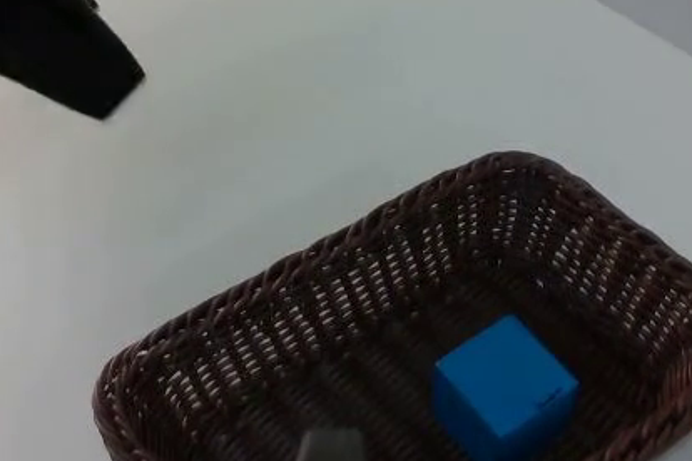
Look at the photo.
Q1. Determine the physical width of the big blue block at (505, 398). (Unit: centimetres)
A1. It's about 6.6 centimetres across.

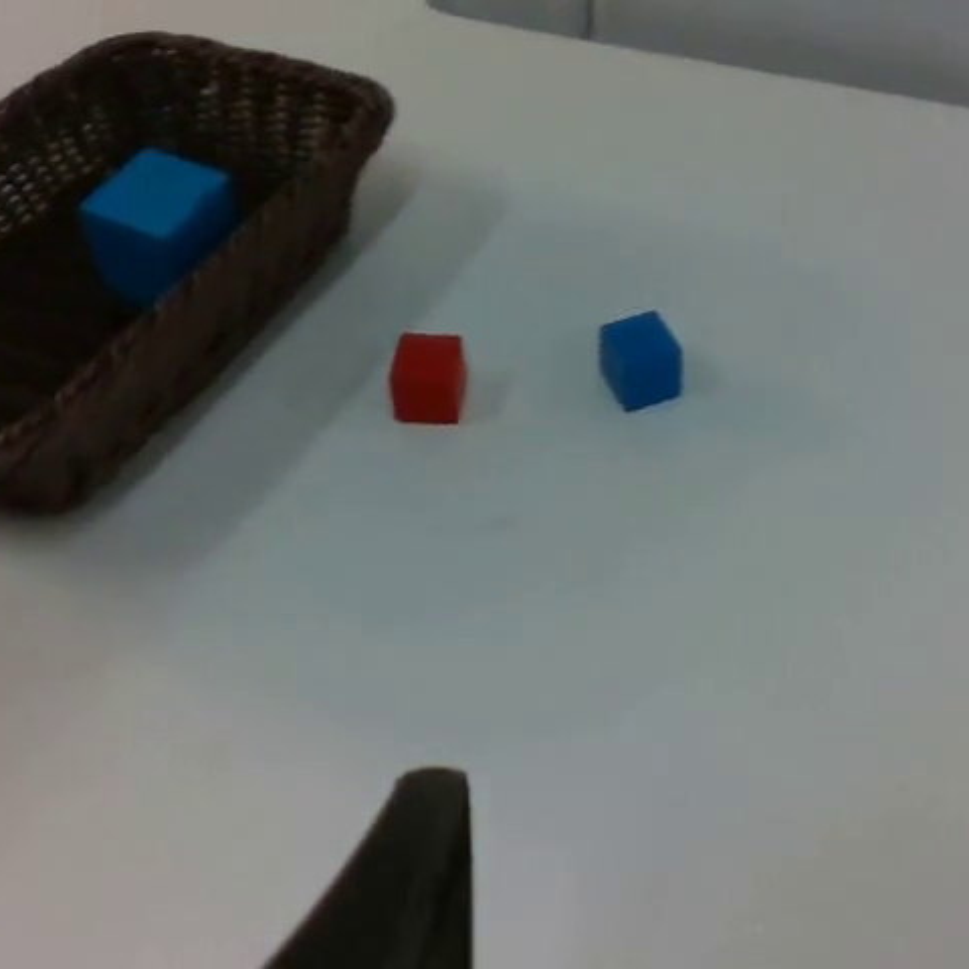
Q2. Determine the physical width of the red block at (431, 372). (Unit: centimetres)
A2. It's about 3.5 centimetres across.

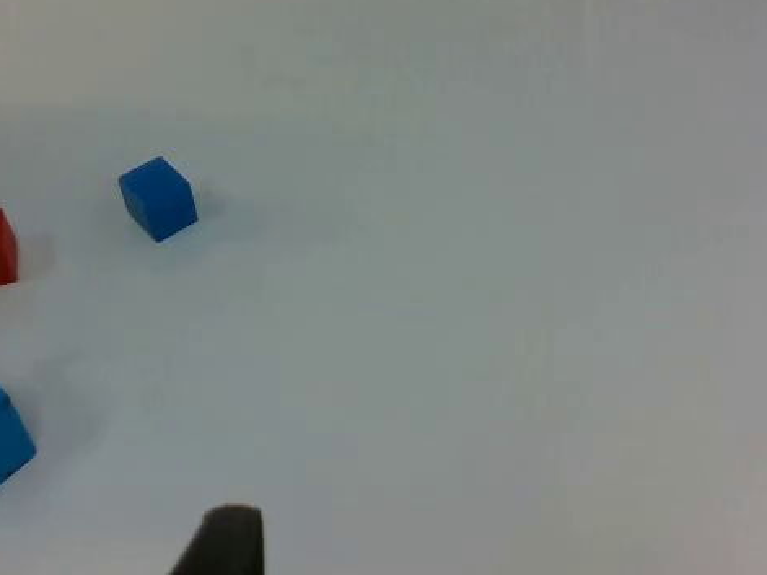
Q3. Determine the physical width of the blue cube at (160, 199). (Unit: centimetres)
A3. It's about 3.7 centimetres across.

